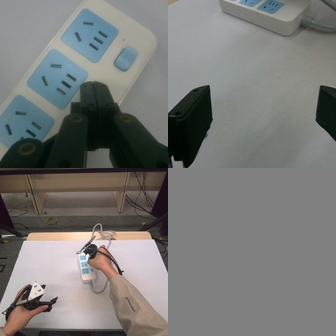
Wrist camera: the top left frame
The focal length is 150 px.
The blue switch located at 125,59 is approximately 0.011 m in width.
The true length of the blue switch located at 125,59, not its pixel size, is 0.019 m.
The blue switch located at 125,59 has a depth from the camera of 0.108 m.
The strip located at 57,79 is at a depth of 0.109 m.
